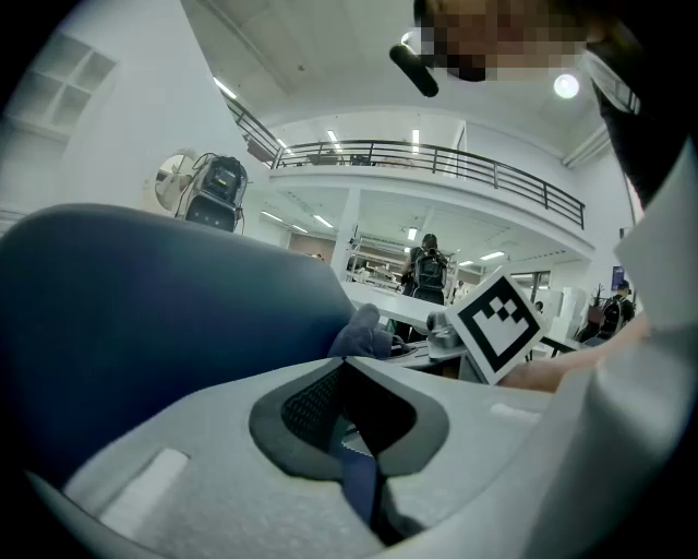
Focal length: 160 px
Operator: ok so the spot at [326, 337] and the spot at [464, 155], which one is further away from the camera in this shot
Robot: spot at [464, 155]
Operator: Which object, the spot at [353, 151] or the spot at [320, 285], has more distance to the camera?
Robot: spot at [353, 151]
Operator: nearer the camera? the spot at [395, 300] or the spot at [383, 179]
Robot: spot at [395, 300]
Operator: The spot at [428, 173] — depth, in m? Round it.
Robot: 2.4
